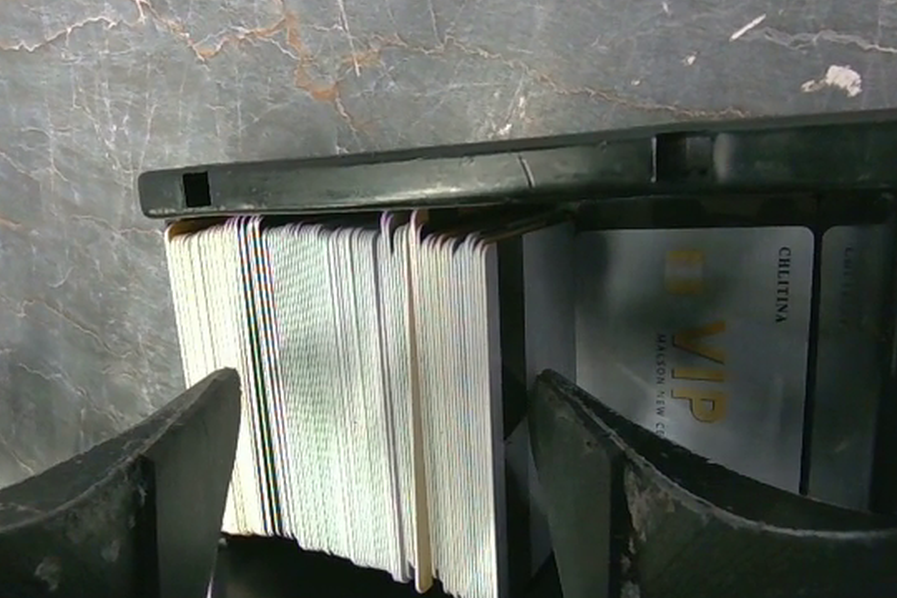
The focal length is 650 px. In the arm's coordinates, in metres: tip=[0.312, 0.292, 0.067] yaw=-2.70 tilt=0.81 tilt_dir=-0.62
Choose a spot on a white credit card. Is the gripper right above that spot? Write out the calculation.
White credit card: at (690, 316)
Where the gripper would land: (381, 383)
Offset right in the image ~ 0.062 m
Offset up in the image ~ 0.012 m
Image right, in the arm's axes = (cos(yaw), sin(yaw)) = (cos(-2.70), sin(-2.70)) = (-0.904, -0.427)
Image up, in the arm's axes = (-sin(yaw), cos(yaw)) = (0.427, -0.904)
Move = offset right * image right + offset up * image up = 0.062 * (-0.904, -0.427) + 0.012 * (0.427, -0.904) = (-0.051, -0.037) m
Goal = tip + move = (0.312, 0.292) + (-0.051, -0.037) = (0.261, 0.255) m
Distance to move = sqrt((-0.051)**2 + (-0.037)**2) = 0.063 m
Lined up (within 0.02 m)? 0.063 >= 0.02, so no
